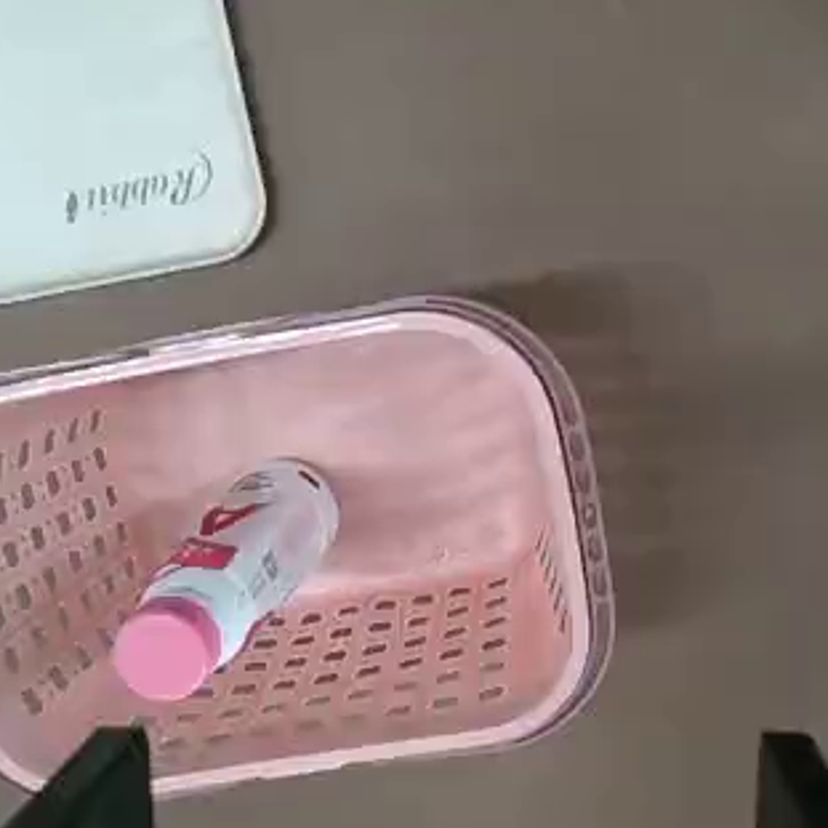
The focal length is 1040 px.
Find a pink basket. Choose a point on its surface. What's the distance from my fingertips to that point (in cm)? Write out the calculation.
Where the fingertips would meet: at (461, 746), depth ≈ 15.6 cm
Pink basket: at (419, 464), depth ≈ 59.9 cm
Ahead = object depth - fingertip depth = 59.9 - 15.6 = 44.3 cm
Right of the fingertips ≈ -4.8 cm
Down from the fingertips ≈ -2.0 cm
Straight-line distance = √(ahead² + right² + down²) = √(44.3² + (-4.8)² + (-2.0)²) = 44.6 cm
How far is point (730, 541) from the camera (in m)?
0.606
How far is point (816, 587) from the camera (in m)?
0.611
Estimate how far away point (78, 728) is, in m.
0.496
